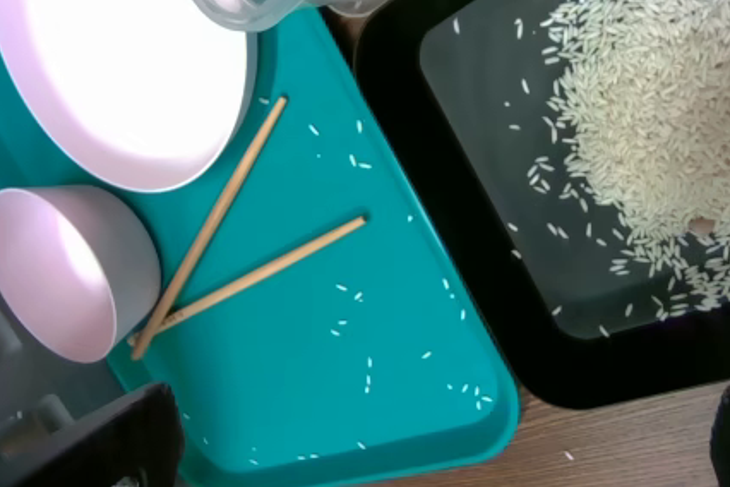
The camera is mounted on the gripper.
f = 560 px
1. How much jaw opening does the white cup require?
Best guess: 115 millimeters.
2. What is the Euclidean distance between the chopstick at pixel (240,172) and the teal tray at pixel (290,432)?
They're about 184 millimeters apart.
